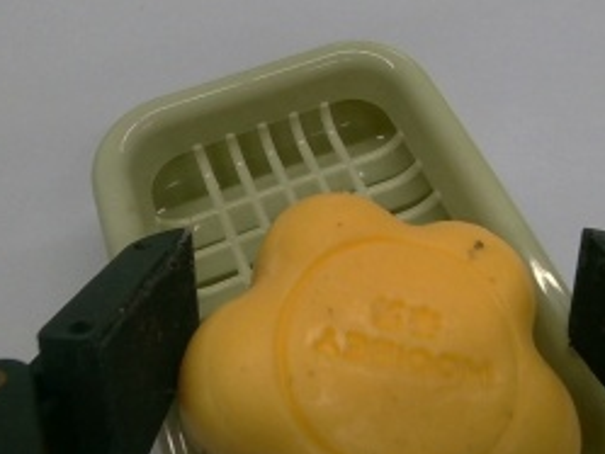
Input: Guess how far the orange soap at (385, 377) is from the lens. Use centimetres. Round it.
Output: 6 centimetres
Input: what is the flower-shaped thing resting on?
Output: the flower-shaped soap is resting in a pale green soap dish.
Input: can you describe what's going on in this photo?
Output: a yellow-orange bar of soap with a scalloped shape and stamped lettering sits in a pale green dish with a slatted grid. the dish is on a plain, light greyish surface. dark gripper fingers reach in from the left and right edges.
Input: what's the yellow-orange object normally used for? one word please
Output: washing
